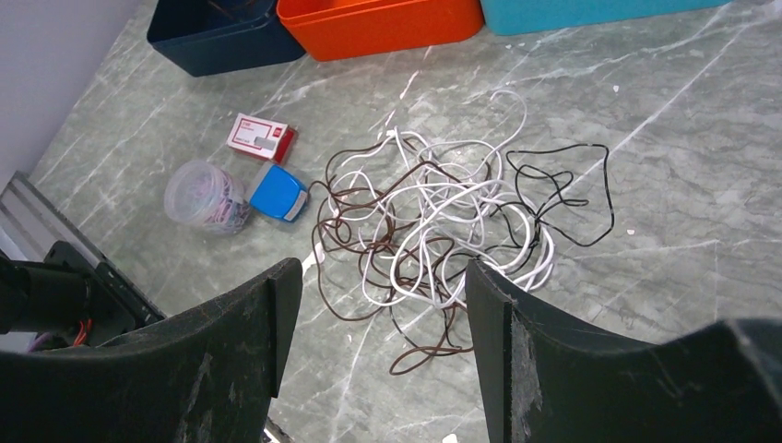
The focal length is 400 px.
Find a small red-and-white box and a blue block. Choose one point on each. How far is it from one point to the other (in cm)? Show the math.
Small red-and-white box: at (261, 137), depth ≈ 39.0 cm
Blue block: at (277, 192), depth ≈ 35.6 cm
Offset across the image ≈ 6.2 cm
Depth offset = 39.0 - 35.6 = 3.4 cm
Distance = sqrt(offset across the image^2 + depth offset^2) = sqrt(6.2^2 + 3.4^2) = 7.1 cm
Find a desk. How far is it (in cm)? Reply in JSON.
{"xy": [665, 185], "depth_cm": 25.9}
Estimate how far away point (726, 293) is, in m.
0.231
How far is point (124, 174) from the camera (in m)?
0.485
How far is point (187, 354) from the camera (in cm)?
7.0
